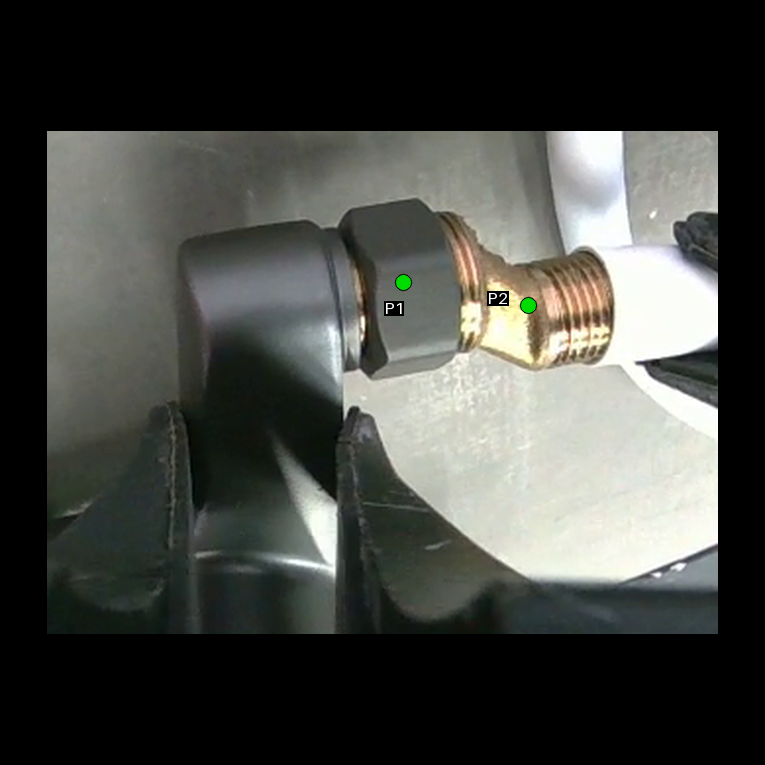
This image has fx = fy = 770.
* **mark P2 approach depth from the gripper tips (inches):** 0.3
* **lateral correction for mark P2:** right
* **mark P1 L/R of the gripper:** right
